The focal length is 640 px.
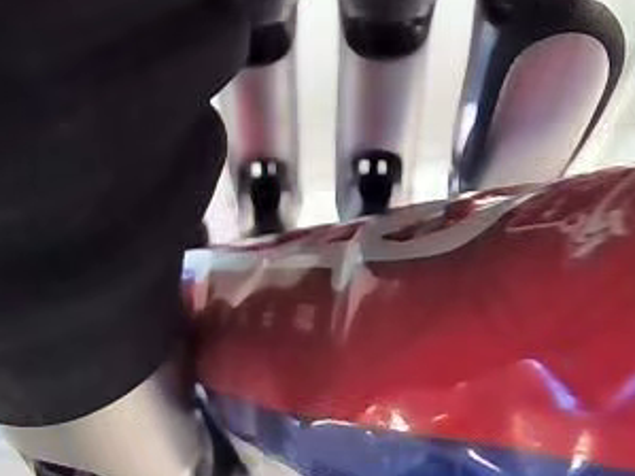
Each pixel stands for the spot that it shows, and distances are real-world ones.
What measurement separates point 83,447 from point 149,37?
0.054 m

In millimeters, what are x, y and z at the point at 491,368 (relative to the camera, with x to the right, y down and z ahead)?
(16, 12, 61)

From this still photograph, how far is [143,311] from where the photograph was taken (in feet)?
0.244

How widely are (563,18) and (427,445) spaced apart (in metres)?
0.063

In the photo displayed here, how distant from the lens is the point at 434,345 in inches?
2.60

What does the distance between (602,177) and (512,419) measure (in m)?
0.025

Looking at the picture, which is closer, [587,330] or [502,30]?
[587,330]

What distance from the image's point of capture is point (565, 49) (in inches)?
3.76

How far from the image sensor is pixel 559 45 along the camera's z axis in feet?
0.311

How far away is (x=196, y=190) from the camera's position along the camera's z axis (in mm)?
72

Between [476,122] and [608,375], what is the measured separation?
0.061m

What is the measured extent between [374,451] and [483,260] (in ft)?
0.077

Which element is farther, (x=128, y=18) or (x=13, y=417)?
(x=13, y=417)

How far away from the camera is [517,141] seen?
107 mm

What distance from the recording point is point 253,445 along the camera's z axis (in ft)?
0.287

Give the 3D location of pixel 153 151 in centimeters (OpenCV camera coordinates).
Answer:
(-1.6, -0.8, 6.3)

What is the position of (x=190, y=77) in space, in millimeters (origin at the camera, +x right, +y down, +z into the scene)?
(-12, -15, 62)

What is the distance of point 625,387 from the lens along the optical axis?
0.053 metres

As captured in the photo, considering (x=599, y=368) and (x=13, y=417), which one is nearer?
(x=599, y=368)

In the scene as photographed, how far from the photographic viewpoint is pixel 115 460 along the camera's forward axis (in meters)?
0.086
